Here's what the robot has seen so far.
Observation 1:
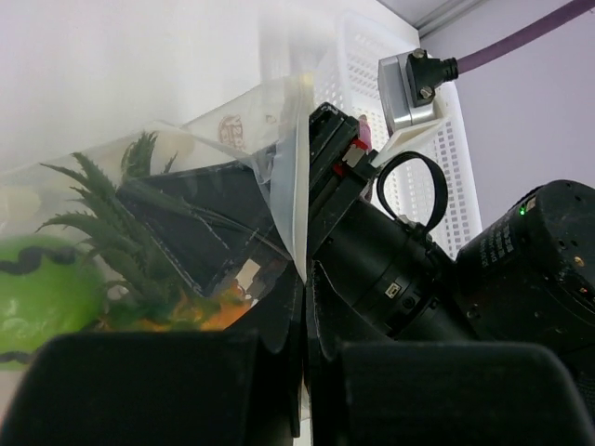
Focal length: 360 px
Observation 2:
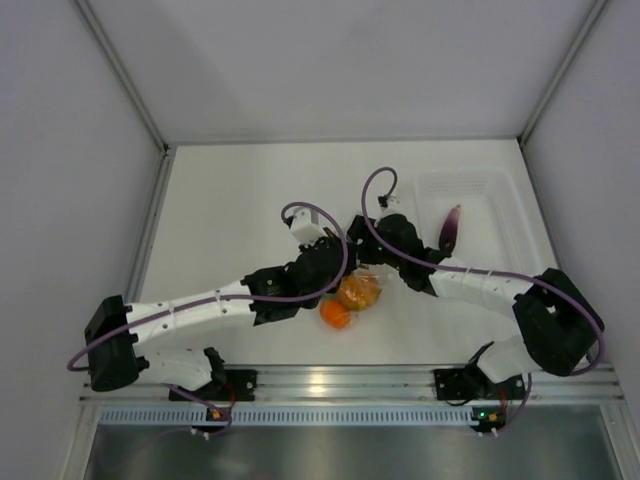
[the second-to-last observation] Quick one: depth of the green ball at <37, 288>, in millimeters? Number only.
257

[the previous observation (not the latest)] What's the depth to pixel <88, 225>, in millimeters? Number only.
283

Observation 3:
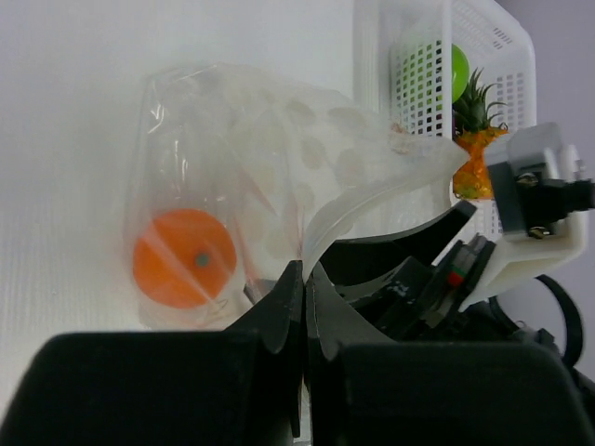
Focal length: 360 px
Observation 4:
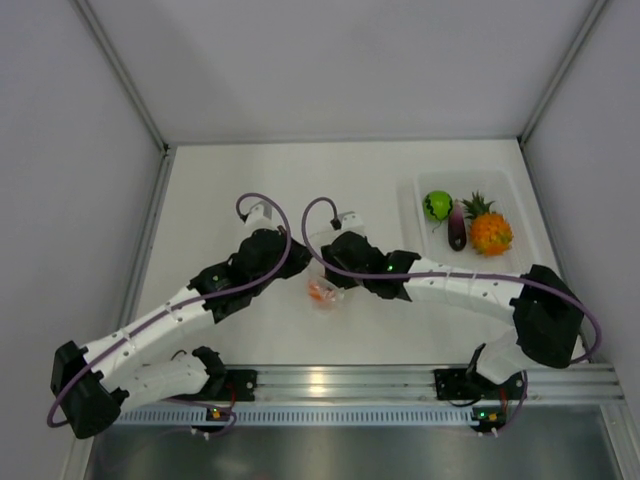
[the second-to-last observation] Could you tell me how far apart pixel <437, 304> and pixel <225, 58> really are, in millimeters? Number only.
287

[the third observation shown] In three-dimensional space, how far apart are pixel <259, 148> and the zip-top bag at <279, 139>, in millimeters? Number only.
25

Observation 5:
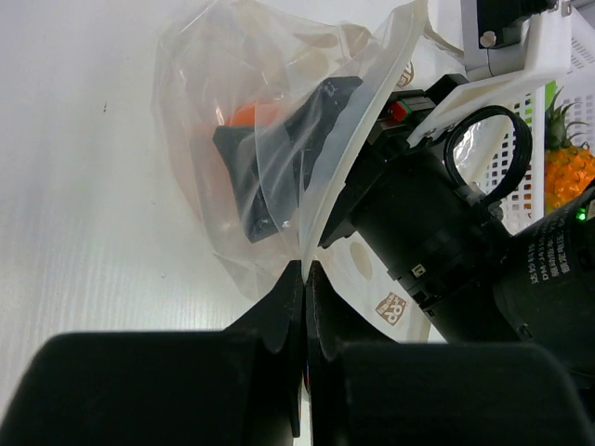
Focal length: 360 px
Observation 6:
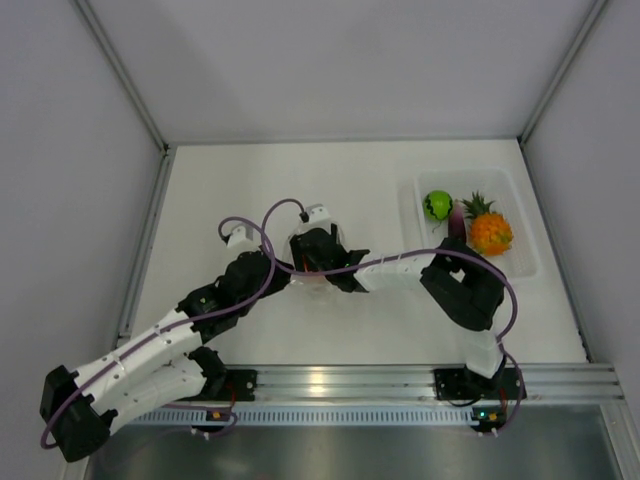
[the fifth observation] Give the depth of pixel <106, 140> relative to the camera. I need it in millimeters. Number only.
233

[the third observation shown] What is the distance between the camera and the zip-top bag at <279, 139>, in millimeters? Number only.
367

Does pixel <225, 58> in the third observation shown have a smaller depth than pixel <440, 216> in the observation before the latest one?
no

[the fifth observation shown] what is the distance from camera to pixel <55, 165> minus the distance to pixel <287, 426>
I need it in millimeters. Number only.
147

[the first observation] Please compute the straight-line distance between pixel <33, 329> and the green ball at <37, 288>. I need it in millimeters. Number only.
28

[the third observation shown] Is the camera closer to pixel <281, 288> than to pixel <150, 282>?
yes

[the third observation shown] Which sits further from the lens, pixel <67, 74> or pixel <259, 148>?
pixel <259, 148>

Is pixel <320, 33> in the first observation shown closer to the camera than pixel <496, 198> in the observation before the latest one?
no

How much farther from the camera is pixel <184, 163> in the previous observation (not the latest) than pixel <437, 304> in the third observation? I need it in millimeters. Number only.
109

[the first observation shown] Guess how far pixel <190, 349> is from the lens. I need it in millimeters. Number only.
33

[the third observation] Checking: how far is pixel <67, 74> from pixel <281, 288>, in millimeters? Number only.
247

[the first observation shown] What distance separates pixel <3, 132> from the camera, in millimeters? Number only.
269

